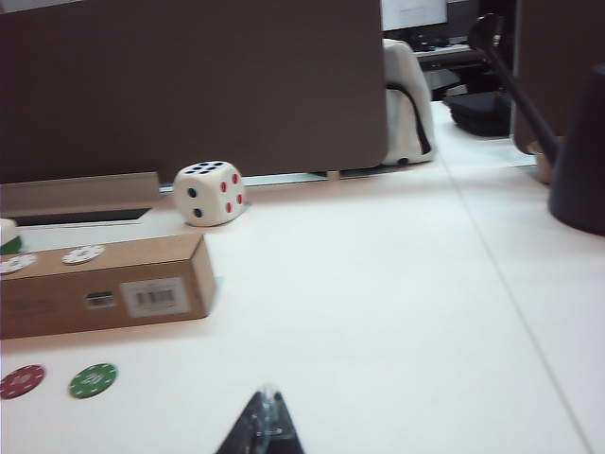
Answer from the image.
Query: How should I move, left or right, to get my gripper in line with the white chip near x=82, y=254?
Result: left
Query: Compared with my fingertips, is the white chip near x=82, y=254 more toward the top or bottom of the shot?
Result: top
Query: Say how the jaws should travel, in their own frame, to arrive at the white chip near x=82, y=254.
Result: left by 9.0 inches, down by 6.9 inches, forward by 11.6 inches
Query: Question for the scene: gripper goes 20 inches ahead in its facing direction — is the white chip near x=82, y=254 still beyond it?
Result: no
